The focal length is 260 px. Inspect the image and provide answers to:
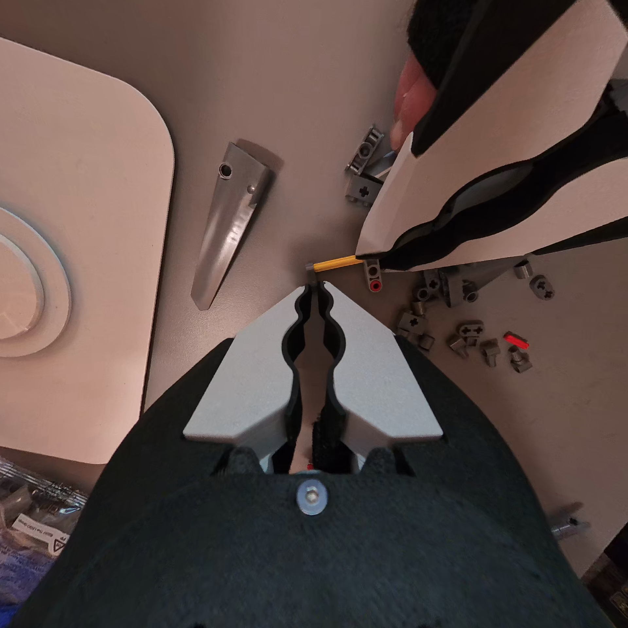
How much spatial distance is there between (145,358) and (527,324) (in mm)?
235

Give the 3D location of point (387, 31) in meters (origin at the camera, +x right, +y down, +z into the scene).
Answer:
(0.034, -0.129, 0.120)

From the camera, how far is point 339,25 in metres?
0.119

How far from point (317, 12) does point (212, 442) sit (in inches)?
6.94

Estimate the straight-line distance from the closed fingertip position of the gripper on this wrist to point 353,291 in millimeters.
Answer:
23

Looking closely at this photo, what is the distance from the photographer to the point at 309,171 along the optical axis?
0.447 ft

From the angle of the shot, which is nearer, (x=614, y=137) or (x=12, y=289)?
(x=614, y=137)

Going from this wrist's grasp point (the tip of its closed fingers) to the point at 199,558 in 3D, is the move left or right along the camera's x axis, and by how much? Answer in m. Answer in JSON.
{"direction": "left", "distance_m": 0.018}

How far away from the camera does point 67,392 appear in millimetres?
165

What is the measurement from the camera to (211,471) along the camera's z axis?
5.7 cm

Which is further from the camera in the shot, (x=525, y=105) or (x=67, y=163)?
(x=67, y=163)

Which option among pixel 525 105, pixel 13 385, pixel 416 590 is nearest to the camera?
pixel 416 590

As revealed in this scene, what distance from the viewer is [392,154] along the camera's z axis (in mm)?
133

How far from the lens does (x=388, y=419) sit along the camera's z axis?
6.7cm

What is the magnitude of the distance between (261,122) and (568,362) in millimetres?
233

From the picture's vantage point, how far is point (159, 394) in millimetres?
171

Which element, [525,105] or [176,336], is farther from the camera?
[176,336]

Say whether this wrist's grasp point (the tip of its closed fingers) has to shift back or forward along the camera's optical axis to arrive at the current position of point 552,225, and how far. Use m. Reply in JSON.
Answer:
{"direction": "back", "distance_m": 0.063}

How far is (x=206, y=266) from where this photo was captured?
14.4 centimetres

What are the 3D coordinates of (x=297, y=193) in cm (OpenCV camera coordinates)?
(-0.9, -6.4, 13.9)

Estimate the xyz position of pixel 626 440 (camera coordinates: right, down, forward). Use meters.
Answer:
(0.226, 0.091, 0.190)

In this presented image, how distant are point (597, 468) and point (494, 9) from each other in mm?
288

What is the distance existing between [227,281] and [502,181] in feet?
0.455

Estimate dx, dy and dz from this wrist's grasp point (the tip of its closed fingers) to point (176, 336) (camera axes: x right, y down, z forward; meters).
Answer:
(-0.084, 0.029, 0.008)

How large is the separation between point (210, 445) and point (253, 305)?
0.101 meters

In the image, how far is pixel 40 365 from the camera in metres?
0.159

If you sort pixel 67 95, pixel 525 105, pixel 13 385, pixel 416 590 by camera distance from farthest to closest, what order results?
1. pixel 13 385
2. pixel 67 95
3. pixel 525 105
4. pixel 416 590
